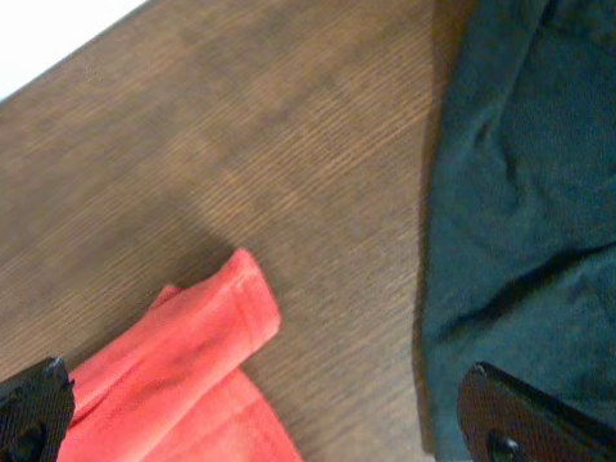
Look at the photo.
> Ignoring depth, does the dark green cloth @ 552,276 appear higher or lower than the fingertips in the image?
higher
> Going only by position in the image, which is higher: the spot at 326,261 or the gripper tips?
the spot at 326,261
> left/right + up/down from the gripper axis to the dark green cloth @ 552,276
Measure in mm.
134 millimeters to the right and 29 millimeters down
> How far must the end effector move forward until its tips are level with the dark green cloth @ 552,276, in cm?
9.6 centimeters
